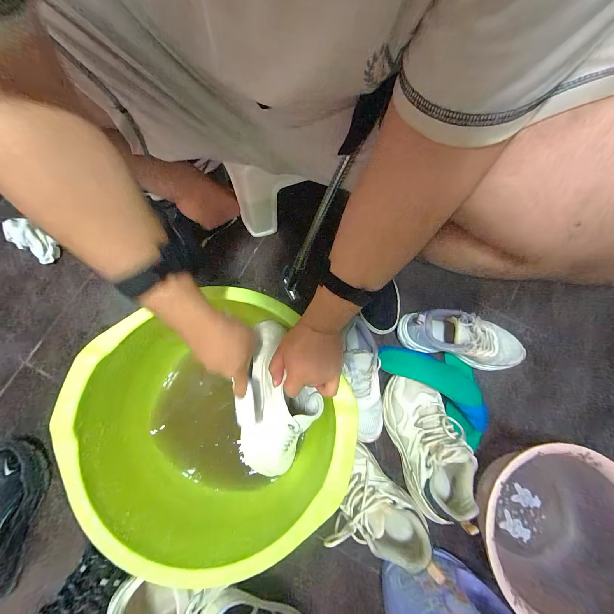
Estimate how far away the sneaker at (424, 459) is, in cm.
49.5
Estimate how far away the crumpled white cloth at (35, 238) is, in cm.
58.5
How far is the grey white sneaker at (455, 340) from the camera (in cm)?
54.6
